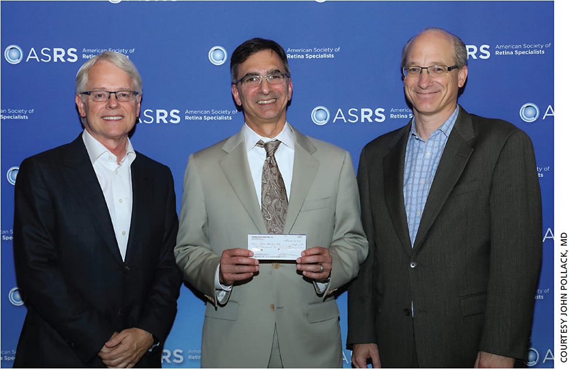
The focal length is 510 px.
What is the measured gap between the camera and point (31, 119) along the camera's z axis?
152 inches

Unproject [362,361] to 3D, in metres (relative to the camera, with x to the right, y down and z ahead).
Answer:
(0.49, 1.11, 3.19)

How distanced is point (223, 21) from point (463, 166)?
2090mm

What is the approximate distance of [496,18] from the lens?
12.6ft

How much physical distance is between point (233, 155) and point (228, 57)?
3.48ft

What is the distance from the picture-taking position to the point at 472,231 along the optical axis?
284 centimetres

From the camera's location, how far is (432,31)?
3.07m

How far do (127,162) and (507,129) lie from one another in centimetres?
227

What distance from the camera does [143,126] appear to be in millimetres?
3889

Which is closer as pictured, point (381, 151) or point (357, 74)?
point (381, 151)

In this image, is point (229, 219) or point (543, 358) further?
point (543, 358)

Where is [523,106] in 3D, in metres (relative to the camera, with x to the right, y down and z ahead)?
(1.80, -0.59, 3.84)

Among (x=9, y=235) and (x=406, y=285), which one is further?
(x=9, y=235)

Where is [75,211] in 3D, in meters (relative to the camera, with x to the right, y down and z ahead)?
(-1.19, 0.16, 2.92)

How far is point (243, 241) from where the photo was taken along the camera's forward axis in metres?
2.99

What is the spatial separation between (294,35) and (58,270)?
2.30 metres

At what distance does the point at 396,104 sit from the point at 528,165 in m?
1.30

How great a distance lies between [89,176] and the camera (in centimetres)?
300

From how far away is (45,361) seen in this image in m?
2.92

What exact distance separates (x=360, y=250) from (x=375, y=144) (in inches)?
28.7

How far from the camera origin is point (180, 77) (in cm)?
386
